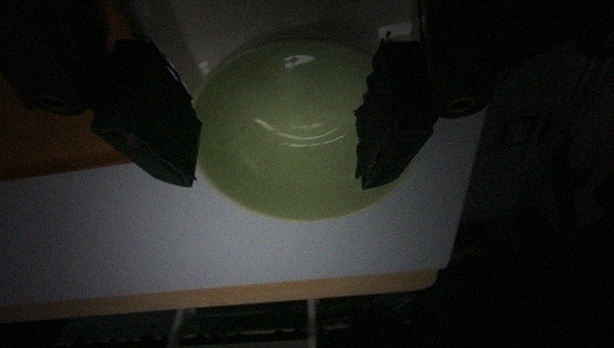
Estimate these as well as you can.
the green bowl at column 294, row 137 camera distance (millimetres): 229
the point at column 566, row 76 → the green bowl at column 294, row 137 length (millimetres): 983
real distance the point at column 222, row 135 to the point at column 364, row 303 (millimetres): 1740
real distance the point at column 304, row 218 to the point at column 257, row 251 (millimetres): 167
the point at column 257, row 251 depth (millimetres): 353
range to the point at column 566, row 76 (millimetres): 853
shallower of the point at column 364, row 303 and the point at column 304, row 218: point at column 304, row 218
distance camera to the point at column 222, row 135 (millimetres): 191
